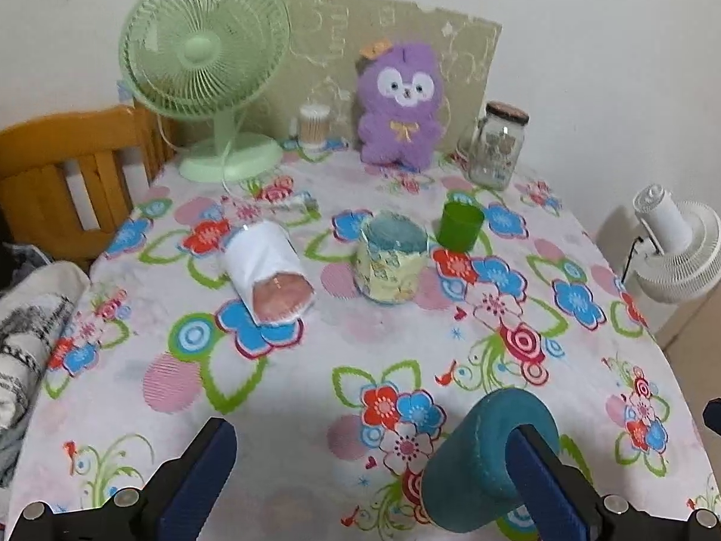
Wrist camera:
With columns numbered from the right edge, is the column shift that would bring the green fan to the centre positive or negative? negative
If told to leave out the wider object, which of the green cup or the purple plush would you keep? the green cup
If the left arm grips the purple plush across its width and the right arm grips the green cup the same way, which arm's gripper is open wider, right arm or left arm? left arm
In image pixels, stepping by dx = x of the purple plush minus x of the green fan moves you which way, left or right? right
Which side of the photo, bottom or top, should a crop start from so that the green cup disappears before the green fan? bottom
